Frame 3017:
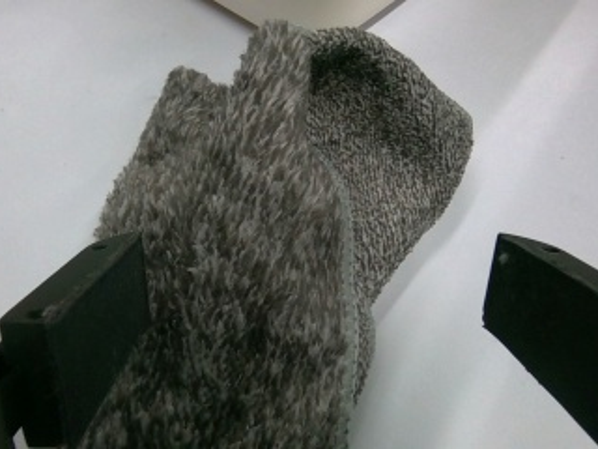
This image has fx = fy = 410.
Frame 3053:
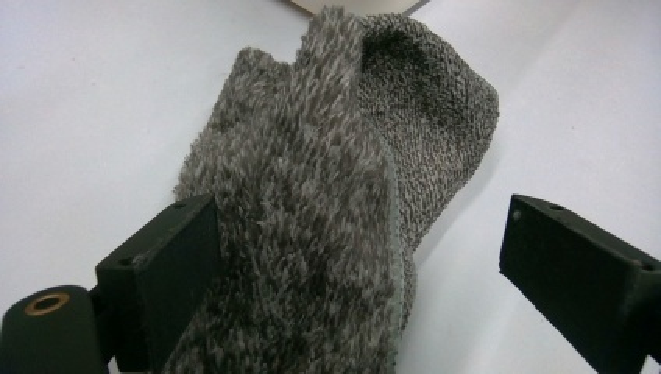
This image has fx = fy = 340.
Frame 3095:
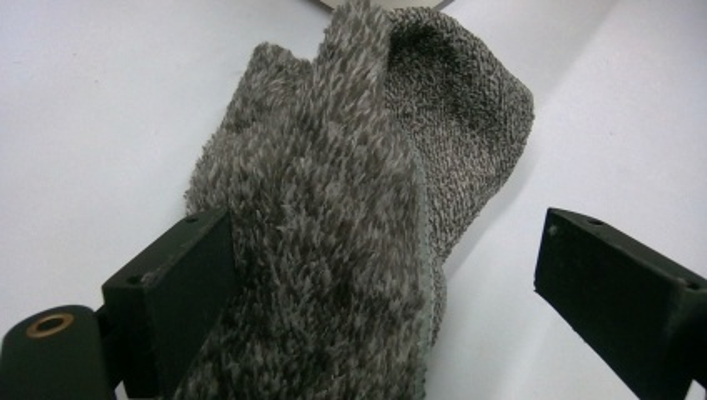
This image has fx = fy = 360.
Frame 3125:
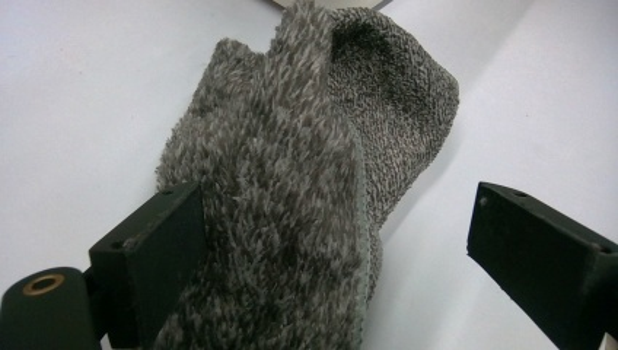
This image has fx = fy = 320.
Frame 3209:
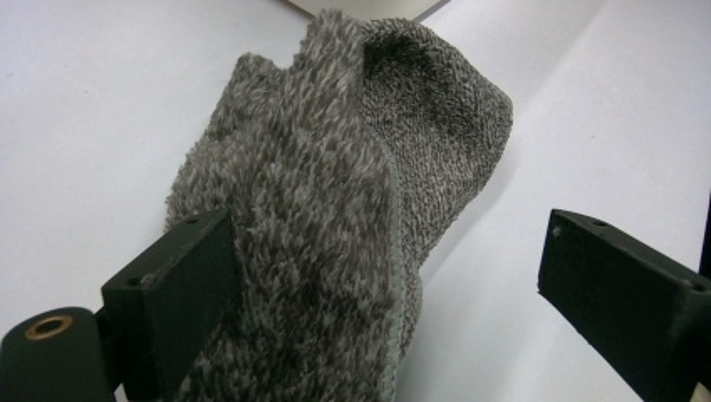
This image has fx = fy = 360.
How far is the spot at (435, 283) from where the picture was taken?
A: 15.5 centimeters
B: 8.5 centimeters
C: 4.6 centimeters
A
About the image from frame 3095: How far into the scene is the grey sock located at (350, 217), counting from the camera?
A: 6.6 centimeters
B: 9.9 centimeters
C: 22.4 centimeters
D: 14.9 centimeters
B
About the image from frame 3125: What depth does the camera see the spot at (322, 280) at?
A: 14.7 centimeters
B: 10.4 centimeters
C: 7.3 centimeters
B
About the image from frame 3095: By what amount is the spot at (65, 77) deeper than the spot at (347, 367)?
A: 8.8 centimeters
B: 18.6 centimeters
A
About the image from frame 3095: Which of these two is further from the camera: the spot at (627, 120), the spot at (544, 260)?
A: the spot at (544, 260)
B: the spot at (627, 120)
B
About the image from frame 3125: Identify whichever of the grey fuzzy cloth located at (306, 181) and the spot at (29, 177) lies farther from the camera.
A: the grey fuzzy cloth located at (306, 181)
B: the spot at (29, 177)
B
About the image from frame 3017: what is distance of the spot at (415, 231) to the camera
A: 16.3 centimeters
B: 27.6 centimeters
A
